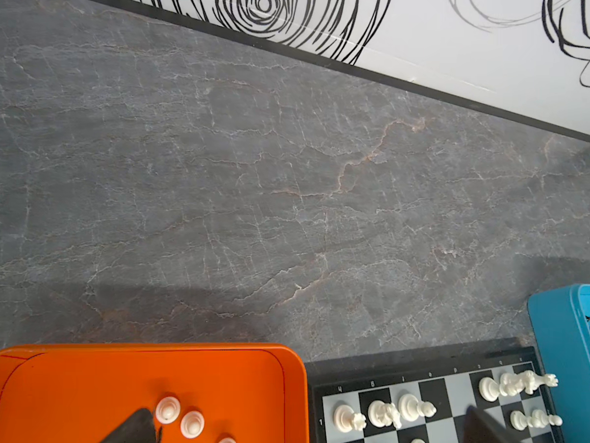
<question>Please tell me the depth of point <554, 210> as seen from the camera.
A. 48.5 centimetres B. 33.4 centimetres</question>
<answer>A</answer>
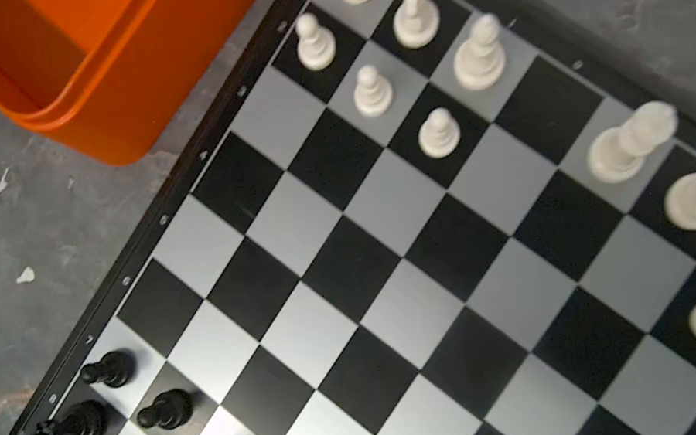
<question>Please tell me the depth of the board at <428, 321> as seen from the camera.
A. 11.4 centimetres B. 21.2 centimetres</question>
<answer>B</answer>
